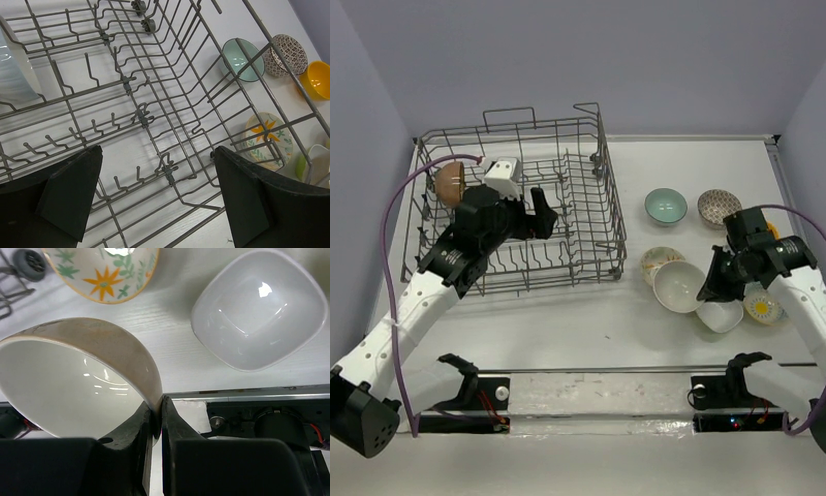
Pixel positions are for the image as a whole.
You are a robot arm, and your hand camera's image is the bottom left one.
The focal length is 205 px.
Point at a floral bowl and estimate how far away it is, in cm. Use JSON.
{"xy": [102, 269], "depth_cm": 22.2}
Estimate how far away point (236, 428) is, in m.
0.342
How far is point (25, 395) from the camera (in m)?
0.154
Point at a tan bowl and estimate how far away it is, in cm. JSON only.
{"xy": [77, 377], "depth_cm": 18.3}
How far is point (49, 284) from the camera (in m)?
0.276
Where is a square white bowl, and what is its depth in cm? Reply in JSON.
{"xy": [260, 315], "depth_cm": 21.7}
